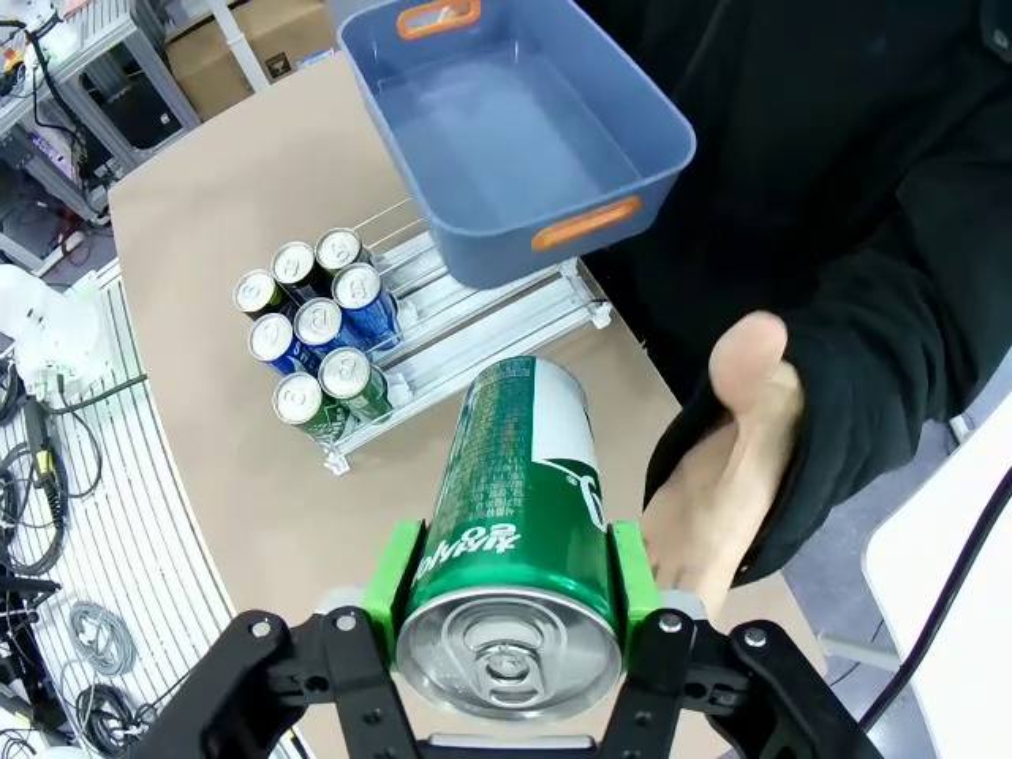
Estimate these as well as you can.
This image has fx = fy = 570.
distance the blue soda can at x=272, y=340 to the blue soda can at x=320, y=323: 54 mm.
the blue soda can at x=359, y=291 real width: 50 mm.
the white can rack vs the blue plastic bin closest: The blue plastic bin.
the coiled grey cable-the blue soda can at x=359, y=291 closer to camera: The blue soda can.
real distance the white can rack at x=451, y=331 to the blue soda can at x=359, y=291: 156 mm.
